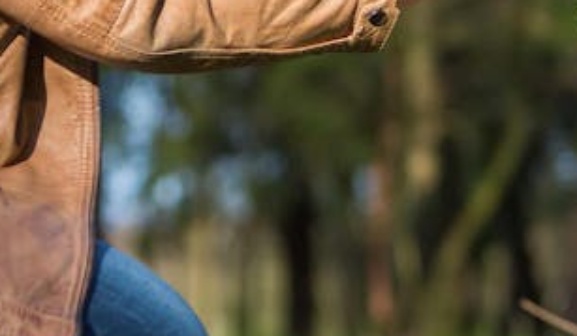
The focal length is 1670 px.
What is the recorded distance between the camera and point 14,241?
11.2 feet

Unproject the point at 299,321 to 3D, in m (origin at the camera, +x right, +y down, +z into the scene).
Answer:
(0.20, 2.76, 29.88)

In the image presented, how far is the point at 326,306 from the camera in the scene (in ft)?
120

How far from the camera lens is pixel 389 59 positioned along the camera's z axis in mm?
22849

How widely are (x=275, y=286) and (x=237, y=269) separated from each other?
3.37 metres

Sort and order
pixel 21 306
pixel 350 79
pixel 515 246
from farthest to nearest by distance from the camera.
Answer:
1. pixel 515 246
2. pixel 350 79
3. pixel 21 306

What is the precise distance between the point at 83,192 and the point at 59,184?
57 millimetres

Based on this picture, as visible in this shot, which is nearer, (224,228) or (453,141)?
(453,141)

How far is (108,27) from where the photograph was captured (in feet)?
10.8

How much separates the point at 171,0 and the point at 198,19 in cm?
6

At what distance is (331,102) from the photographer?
2307 cm

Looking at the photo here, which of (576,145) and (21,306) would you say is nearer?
(21,306)

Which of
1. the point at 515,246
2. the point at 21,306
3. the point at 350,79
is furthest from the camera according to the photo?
the point at 515,246

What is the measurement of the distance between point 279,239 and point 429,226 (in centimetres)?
700

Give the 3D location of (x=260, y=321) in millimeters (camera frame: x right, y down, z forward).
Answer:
(-637, 3486, 37721)

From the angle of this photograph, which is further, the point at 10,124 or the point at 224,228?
the point at 224,228

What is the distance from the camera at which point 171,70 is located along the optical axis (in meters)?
3.46

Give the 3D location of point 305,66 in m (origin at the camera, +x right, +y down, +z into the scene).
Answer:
(0.22, -1.33, 21.83)

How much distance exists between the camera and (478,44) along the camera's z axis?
2212 centimetres

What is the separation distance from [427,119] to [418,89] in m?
0.45

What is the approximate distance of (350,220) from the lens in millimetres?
29559

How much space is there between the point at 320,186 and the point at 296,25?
80.9 ft

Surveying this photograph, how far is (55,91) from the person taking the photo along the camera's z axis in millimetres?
3725
